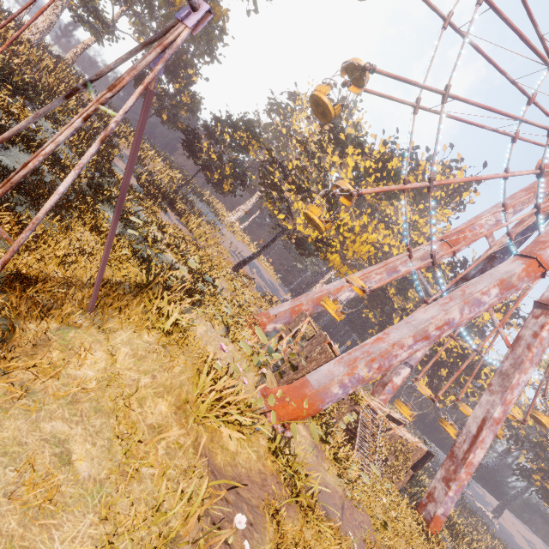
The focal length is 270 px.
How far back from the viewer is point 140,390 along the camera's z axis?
6.38 m

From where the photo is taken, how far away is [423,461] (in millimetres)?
20266

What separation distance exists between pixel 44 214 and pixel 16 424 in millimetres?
3118

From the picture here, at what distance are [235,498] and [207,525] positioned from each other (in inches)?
63.0

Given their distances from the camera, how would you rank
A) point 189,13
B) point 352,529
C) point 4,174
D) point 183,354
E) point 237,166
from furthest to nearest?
point 237,166
point 352,529
point 4,174
point 183,354
point 189,13

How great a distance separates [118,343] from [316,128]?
1998 centimetres

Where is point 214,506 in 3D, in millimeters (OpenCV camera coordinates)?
(-1045, 4068, 4812)

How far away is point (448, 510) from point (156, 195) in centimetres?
3157

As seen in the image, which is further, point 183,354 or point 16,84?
point 16,84

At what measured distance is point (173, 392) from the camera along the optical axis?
6.71 meters

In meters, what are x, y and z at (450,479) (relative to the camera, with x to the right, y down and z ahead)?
(11.16, 13.00, 17.38)

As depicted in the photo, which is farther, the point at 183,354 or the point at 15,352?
the point at 183,354

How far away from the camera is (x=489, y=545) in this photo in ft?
124

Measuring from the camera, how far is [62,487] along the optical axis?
3957mm

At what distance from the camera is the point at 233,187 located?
31562 millimetres

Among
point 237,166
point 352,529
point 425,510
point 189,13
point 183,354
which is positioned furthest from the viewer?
point 237,166

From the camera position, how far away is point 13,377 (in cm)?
450

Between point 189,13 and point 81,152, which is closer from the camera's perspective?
point 189,13

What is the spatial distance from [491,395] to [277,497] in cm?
1692

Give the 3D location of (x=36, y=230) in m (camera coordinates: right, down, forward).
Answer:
(-7.02, -1.30, 8.09)

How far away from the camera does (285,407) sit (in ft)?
39.0

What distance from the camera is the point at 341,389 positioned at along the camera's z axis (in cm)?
1241

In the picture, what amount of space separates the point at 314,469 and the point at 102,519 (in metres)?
9.88
